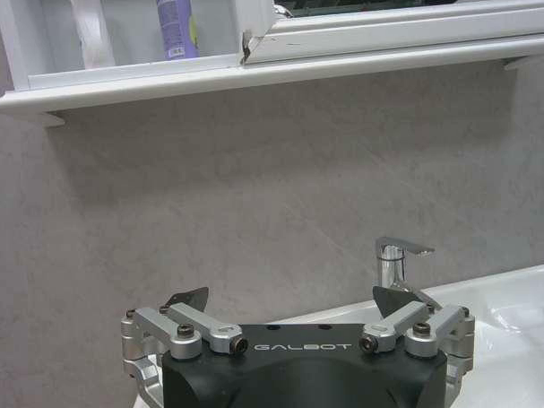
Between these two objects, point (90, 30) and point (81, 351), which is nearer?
point (90, 30)

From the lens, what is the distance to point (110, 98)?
416mm

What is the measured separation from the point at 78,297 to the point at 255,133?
374mm

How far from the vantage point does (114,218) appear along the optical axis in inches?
21.11

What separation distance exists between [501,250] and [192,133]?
1.937ft

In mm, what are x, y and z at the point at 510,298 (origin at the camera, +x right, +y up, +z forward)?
(418, -165, 608)

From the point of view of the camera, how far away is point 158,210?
1.789ft

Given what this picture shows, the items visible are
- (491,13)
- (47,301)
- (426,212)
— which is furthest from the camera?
(426,212)

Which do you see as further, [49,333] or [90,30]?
[49,333]

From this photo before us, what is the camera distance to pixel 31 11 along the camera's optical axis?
1.504 ft

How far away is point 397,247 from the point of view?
0.49 metres

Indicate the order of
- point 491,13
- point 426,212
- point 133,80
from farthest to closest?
point 426,212
point 491,13
point 133,80

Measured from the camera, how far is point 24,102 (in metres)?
0.39

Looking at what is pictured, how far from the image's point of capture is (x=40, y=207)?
51.9 cm

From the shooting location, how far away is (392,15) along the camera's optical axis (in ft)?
1.51

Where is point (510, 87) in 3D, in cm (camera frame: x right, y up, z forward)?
(42.1, 20.6, 62.2)

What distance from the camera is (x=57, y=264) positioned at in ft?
1.74

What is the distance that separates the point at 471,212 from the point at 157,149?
0.55 m

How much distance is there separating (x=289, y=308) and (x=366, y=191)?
0.24m

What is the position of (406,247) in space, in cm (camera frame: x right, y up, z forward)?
(18.3, -6.0, 47.7)

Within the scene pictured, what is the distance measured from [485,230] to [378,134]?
10.69 inches

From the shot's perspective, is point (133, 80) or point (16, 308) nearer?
point (133, 80)

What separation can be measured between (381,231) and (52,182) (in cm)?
52.6
